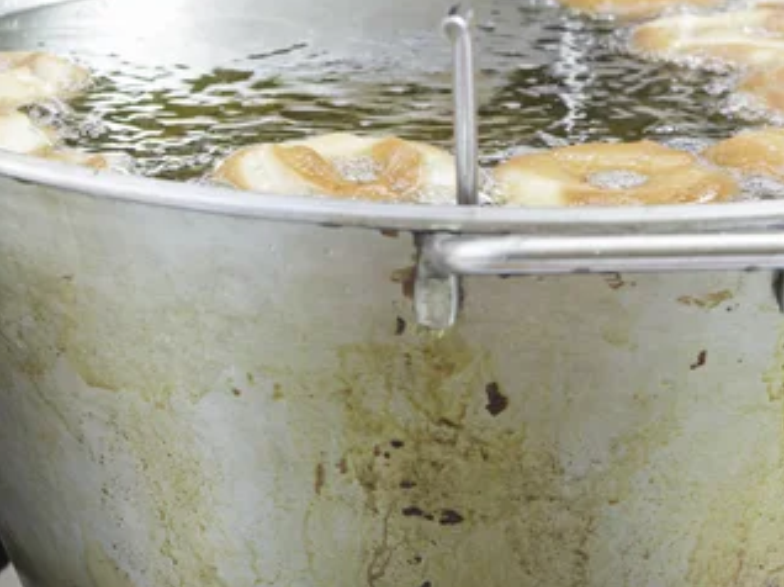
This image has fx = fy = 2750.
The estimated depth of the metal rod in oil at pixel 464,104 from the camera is 983 millimetres.
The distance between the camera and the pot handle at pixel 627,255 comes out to 924 millimetres.
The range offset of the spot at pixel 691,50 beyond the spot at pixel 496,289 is 461 millimetres.
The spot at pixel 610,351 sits 988 millimetres from the camera.
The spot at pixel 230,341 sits 1013 millimetres from the camera.
